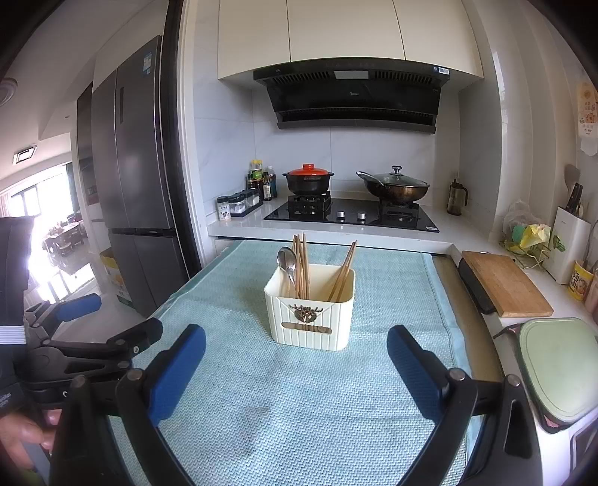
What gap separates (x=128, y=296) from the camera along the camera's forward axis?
5.340ft

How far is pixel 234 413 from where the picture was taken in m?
0.312

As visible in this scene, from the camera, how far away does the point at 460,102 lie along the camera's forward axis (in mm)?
813

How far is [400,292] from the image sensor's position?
0.590m

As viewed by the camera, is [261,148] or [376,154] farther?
[261,148]

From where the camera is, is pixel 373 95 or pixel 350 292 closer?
pixel 350 292

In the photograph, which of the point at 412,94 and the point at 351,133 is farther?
the point at 351,133

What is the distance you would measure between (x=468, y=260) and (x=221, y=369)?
0.728 m

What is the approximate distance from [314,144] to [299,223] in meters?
0.620

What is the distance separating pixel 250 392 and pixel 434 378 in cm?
36.8

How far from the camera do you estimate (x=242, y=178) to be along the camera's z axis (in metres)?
1.245

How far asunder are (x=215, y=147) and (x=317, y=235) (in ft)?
2.164

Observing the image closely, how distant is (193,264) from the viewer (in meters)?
1.053

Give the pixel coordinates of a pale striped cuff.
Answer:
[13, 332]

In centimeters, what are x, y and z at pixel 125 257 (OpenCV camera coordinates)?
(-120.1, -1.0, 129.7)

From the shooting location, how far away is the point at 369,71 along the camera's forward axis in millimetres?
720

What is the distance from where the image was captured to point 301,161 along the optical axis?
1314 millimetres

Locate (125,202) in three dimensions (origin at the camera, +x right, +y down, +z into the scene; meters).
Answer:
(-1.006, -0.334, 1.057)
